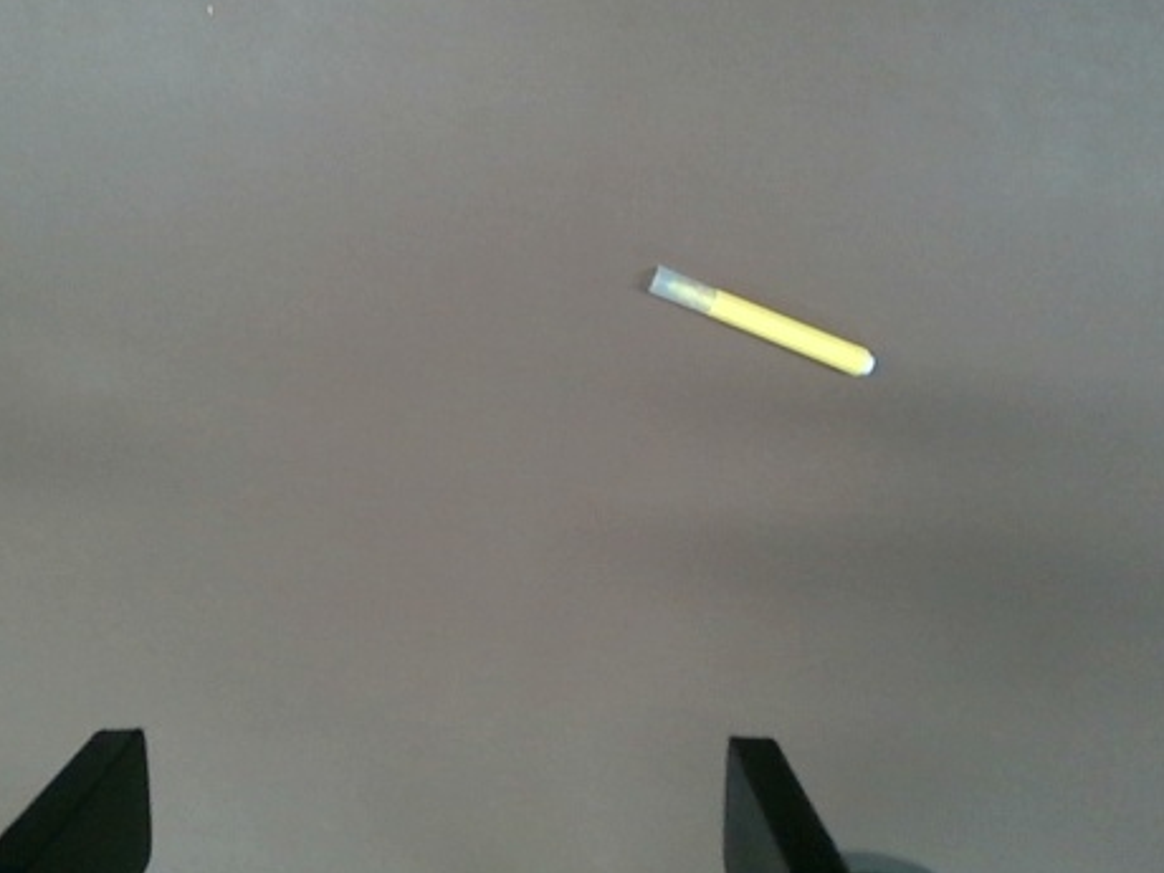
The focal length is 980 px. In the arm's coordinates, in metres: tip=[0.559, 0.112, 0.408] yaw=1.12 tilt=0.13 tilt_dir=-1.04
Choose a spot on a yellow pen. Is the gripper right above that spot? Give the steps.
Yellow pen: at (671, 284)
Going straight down, the gripper lands at: (539, 342)
Gap right in the picture ≈ 0.075 m
Gap up in the picture ≈ 0.033 m
Picture right, in the arm's axes = (cos(yaw), sin(yaw)) = (cos(1.12), sin(1.12)) = (0.436, 0.900)
Picture up, in the arm's axes = (-sin(yaw), cos(yaw)) = (-0.900, 0.436)
Move = gap right × picture right + gap up × picture up = 0.075 × (0.436, 0.900) + 0.033 × (-0.900, 0.436) = (0.003, 0.082) m
Goal = tip + move = (0.559, 0.112) + (0.003, 0.082) = (0.562, 0.194) m
Distance to move = √(0.003² + 0.082²) = 0.082 m
Lined up (within 0.02 m)? 0.082 ≥ 0.02, so no
